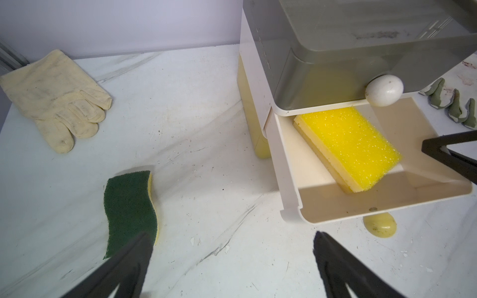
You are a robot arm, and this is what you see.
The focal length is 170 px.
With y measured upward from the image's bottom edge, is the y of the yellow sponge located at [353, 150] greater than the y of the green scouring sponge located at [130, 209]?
yes
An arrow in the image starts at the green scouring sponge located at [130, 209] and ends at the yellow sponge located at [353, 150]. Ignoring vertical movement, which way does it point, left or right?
right
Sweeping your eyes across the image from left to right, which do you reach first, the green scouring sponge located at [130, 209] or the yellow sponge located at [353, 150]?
the green scouring sponge
